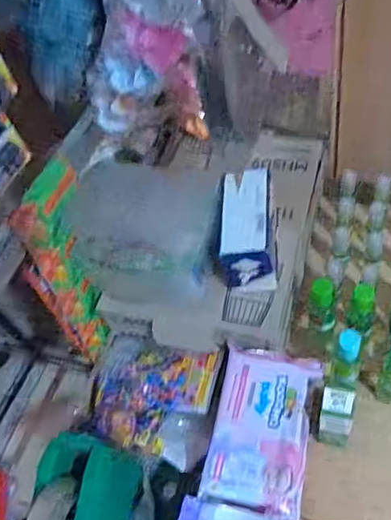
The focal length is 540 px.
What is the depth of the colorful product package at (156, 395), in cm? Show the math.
Edges: (163, 346), (142, 455)
Real size ≈ 12.2 cm
Apparent size = √((163 - 142)² + (455 - 346)²) = 111 px
Distance from the camera = focal length · real size / apparent size = 540 · 12.2 / 111 = 59.4 cm
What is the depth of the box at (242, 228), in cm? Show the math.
Edges: (242, 171), (248, 288)
Real size ≈ 12.9 cm
Apparent size = √((248 - 242)² + (288 - 171)²) = 117 px
Distance from the camera = focal length · real size / apparent size = 540 · 12.9 / 117 = 59.5 cm
